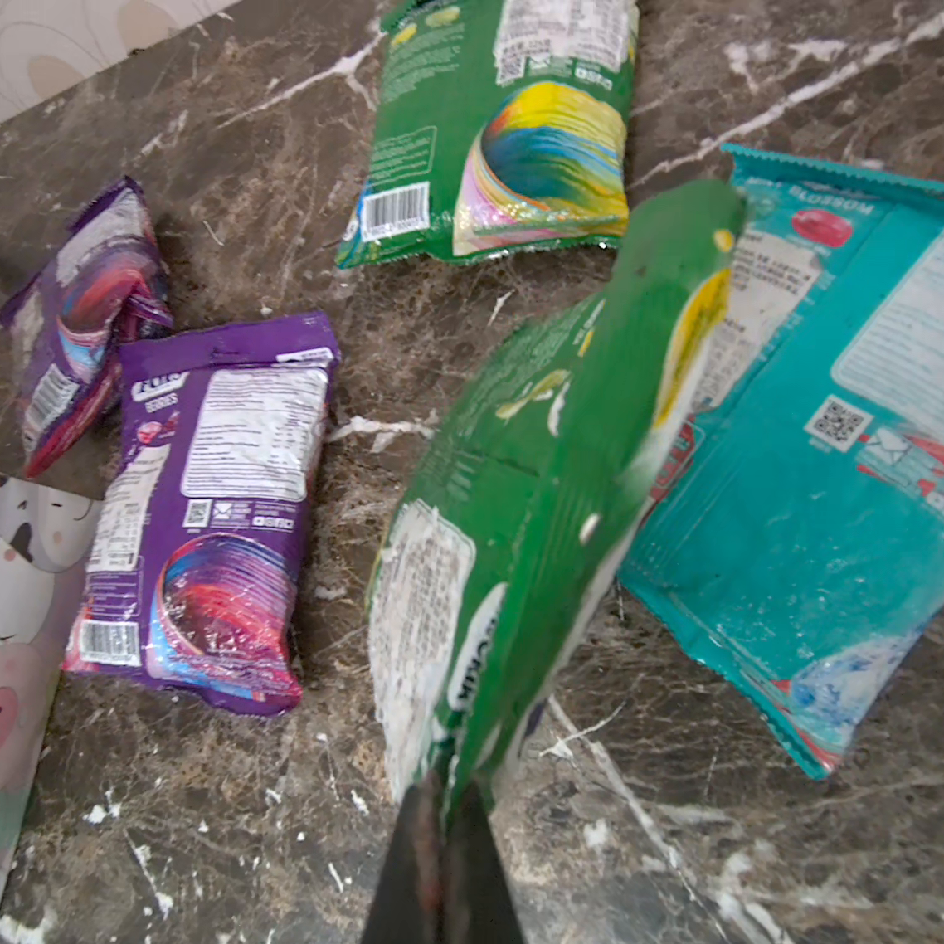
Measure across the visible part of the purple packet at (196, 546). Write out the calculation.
True span ≈ 15.7 cm
Edges: (181, 687), (222, 327)
Span in pixels = √((222 − 181)² + (687 − 327)²) = 362 px
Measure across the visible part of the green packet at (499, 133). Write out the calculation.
True span ≈ 11.3 cm
Edges: (374, 133), (625, 133)
Span in pixels = 625 − 374 = 251 px
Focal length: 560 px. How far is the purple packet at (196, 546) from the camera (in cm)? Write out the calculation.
Depth = focal length × true span ÷ span in pixels = 560 × 15.7 ÷ 362 = 24.3 cm
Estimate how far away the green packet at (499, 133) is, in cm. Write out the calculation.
Depth = focal length × true span ÷ span in pixels = 560 × 11.3 ÷ 251 = 25.2 cm
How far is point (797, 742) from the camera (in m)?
0.160
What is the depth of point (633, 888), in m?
0.178
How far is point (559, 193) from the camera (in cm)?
22.0
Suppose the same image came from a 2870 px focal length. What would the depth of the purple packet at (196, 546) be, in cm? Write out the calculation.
Depth = focal length × true span ÷ span in pixels = 2870 × 15.7 ÷ 362 = 124.5 cm
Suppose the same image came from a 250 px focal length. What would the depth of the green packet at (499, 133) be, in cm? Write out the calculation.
Depth = focal length × true span ÷ span in pixels = 250 × 11.3 ÷ 251 = 11.3 cm
